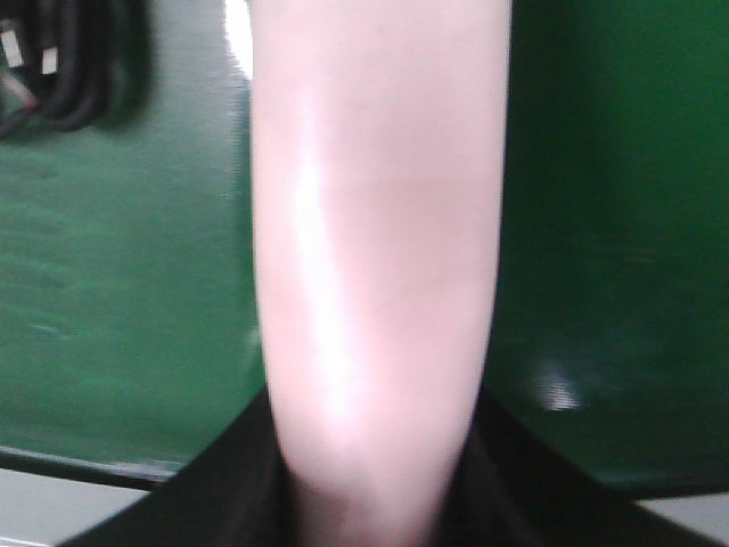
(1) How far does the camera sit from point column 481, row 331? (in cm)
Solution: 9.0cm
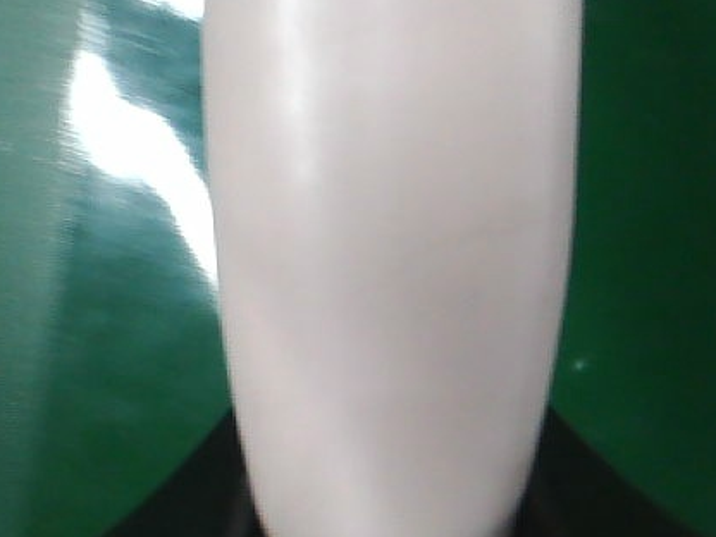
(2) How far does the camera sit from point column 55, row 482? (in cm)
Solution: 30.1cm
